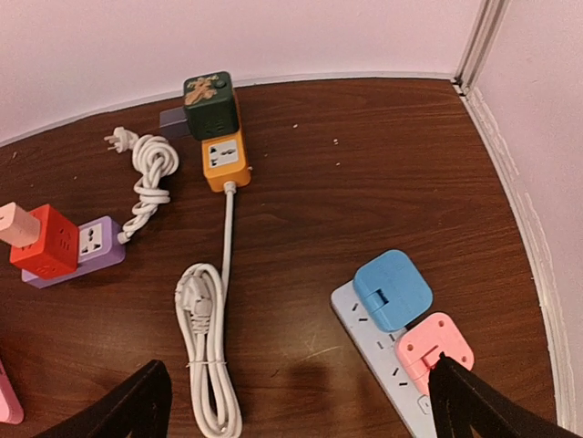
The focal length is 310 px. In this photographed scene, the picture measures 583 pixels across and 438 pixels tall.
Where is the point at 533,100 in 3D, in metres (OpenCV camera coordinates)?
(0.327, -0.160, 0.317)

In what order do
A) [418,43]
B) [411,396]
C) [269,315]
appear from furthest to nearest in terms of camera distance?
[418,43], [269,315], [411,396]

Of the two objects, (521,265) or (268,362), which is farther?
(521,265)

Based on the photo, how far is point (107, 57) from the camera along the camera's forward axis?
378 millimetres

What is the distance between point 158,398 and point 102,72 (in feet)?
1.690

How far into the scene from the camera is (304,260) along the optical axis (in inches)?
12.49

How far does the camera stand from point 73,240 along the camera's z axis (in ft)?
0.961

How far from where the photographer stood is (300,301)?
0.298m

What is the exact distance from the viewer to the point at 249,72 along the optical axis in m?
0.453

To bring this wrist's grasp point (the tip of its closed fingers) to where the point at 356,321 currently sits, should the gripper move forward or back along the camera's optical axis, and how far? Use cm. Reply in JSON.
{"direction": "forward", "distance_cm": 16.8}

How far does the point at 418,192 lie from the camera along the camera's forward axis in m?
0.347

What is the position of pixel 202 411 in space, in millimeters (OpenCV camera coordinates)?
(-81, 168, 224)

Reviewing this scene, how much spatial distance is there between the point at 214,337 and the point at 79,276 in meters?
0.205

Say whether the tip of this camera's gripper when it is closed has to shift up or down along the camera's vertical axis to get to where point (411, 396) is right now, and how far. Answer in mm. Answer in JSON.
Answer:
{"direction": "down", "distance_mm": 101}

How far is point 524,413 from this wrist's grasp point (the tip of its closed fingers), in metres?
0.069

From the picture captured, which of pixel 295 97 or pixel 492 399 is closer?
pixel 492 399

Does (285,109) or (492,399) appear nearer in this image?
(492,399)

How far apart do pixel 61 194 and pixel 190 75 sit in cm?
27.8

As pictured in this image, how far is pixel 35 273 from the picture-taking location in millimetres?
262

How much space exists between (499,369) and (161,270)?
0.383m

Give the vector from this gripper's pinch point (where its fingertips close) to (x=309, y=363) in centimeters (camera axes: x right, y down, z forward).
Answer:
(1.1, 8.4, 17.8)

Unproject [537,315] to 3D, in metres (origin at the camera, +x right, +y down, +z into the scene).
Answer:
(0.280, 0.113, 0.269)

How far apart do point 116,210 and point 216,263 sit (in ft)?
0.540

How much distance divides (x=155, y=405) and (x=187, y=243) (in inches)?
10.48

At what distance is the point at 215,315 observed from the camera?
274mm

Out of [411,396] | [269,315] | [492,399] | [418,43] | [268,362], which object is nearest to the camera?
[492,399]

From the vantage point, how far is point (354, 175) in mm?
361
